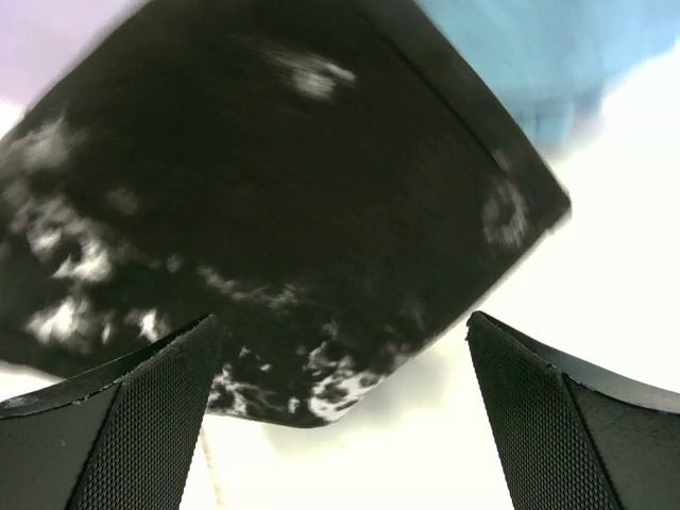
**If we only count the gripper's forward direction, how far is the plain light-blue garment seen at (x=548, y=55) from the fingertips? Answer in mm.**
256mm.

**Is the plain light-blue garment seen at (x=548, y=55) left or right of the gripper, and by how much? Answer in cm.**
16.1cm to the right.

